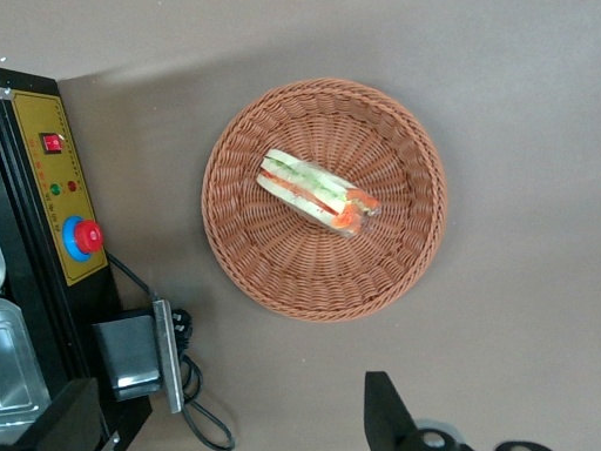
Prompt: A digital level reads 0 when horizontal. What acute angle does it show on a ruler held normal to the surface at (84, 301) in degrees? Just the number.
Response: 3

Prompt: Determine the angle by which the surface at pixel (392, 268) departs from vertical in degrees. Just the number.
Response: 39

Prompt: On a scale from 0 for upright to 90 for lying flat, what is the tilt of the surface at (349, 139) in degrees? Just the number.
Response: 86

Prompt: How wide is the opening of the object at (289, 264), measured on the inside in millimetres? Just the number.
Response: 274

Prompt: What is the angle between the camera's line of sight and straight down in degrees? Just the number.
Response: 12

